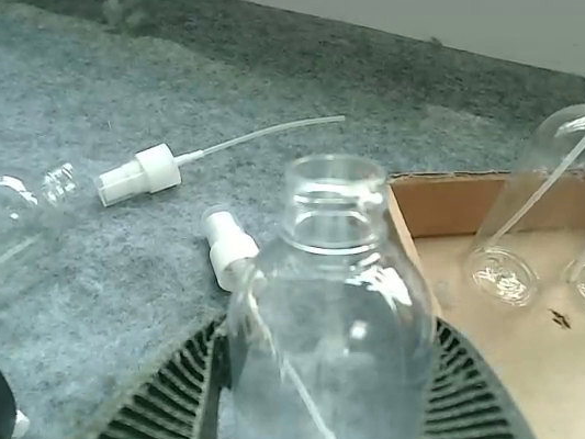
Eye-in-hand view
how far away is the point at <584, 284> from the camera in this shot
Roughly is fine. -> The depth is 25 cm.
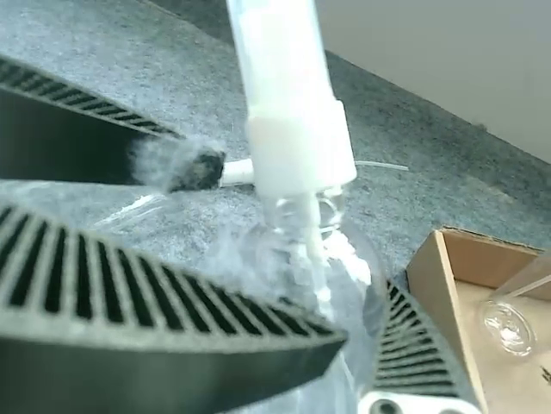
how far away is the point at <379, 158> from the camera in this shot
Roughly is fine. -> The depth is 34 cm.
